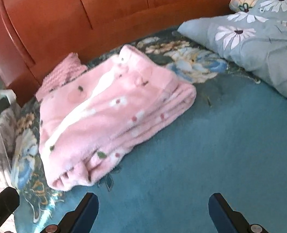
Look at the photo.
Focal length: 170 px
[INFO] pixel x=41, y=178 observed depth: 0.28m
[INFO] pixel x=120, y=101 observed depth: 0.27m
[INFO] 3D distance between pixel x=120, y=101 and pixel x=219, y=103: 0.19m
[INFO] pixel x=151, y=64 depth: 0.31m
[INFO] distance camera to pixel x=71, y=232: 0.06m
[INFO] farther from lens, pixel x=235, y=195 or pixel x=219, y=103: Pixel x=219, y=103
